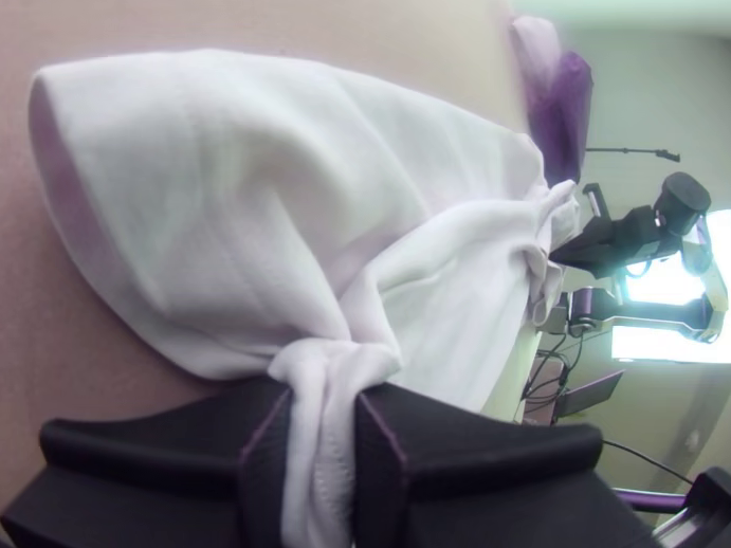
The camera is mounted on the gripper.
**What depth does the camera see the point at <285, 1> at in cm?**
It's 10.6 centimetres away.

**I want to know how far the point at <120, 387> is from the camera. Measure in cm.**
Maybe 7.1 centimetres.

**The point at <561, 149> is less than 30 centimetres from camera, true? Reply YES or NO.**
NO

**Q: distance between the point at <87, 278> and the point at <179, 198> in cm?**
2.8 centimetres or so.

**Is distance camera to the point at <179, 198> smaller than 5.2 centimetres? Reply YES or NO.**
NO

**Estimate, in the real 3D scene, the distance from the point at <70, 233> to the point at <120, 387>. Measure in cm.**
3.9 centimetres or so.

**Say the depth of the point at <70, 233>. Measure in cm.**
That's 5.9 centimetres.

